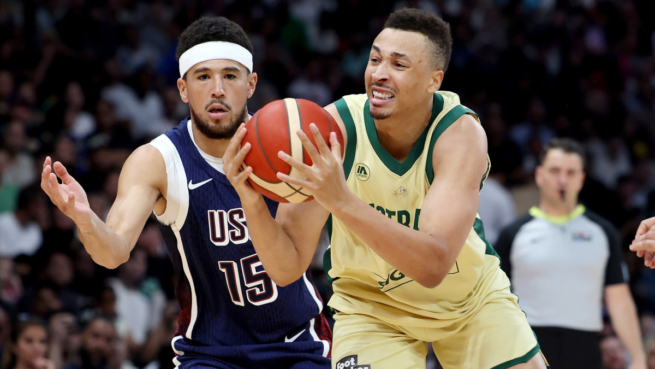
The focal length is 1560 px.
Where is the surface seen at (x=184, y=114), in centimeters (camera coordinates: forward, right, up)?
(1950, -179, 87)

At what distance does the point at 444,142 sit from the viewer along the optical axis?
22.5 feet

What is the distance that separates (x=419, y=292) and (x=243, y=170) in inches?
50.8

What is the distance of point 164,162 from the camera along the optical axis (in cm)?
787

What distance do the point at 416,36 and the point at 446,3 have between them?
64.7ft

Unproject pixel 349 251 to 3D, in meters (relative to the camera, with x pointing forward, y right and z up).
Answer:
(7.28, 0.10, -0.31)

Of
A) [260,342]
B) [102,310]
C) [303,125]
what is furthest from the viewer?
[102,310]

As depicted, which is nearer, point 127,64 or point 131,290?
point 131,290

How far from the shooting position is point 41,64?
18.0 metres

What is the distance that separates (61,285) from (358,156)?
7.48 meters

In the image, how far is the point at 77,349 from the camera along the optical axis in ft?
42.5

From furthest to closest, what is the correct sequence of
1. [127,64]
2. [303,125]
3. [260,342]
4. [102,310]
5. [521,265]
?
[127,64] > [102,310] > [521,265] > [260,342] > [303,125]

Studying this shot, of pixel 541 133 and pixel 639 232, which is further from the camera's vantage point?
pixel 541 133

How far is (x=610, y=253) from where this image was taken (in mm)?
11836

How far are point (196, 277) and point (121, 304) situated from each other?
273 inches

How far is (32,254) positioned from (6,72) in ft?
11.1

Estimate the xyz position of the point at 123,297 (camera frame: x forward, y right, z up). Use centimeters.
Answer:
(1479, -194, -107)

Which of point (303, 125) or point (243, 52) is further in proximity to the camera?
point (243, 52)

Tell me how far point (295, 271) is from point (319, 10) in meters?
17.7

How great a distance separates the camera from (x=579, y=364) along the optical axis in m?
11.5

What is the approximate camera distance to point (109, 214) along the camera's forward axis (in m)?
7.52

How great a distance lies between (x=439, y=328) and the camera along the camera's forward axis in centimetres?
734

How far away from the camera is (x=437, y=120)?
23.4ft
